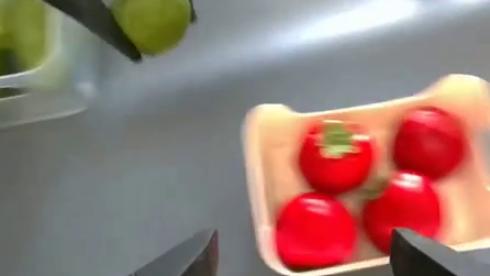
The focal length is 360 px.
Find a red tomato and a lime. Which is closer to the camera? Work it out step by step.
Red tomato: pixel (316, 231), depth ≈ 27.1 cm
Lime: pixel (153, 12), depth ≈ 22.1 cm
Depths: 22.1 < 27.1
Closer to the camera: lime
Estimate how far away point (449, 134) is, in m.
0.29
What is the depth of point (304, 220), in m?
0.28
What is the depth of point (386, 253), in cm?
29.0
